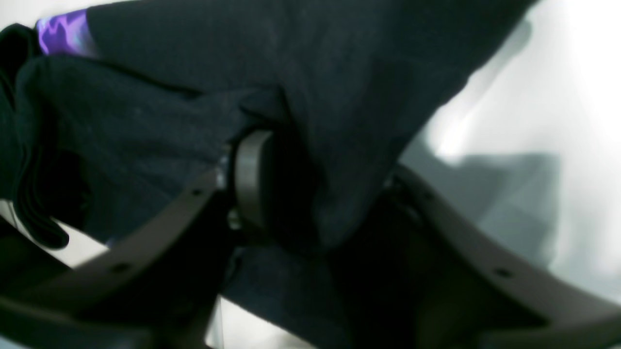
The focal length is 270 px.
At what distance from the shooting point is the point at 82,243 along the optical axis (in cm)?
23.0

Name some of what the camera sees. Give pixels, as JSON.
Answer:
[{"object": "black cloth", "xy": [316, 97]}]
